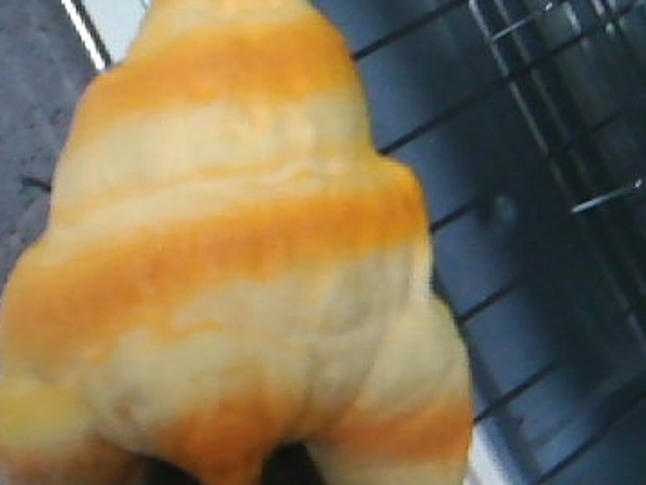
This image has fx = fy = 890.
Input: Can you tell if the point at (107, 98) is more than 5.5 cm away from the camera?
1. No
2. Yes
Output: 2. Yes
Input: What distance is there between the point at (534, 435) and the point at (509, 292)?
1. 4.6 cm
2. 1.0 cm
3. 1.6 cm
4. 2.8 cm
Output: 1. 4.6 cm
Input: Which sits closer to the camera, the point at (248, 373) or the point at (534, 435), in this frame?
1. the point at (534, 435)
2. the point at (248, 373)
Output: 2. the point at (248, 373)
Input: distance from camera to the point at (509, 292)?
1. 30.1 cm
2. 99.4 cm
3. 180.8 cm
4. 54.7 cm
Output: 1. 30.1 cm
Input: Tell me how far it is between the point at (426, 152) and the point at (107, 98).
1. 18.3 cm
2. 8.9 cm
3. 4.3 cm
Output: 1. 18.3 cm
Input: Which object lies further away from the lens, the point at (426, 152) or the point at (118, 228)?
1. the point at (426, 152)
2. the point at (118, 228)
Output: 1. the point at (426, 152)
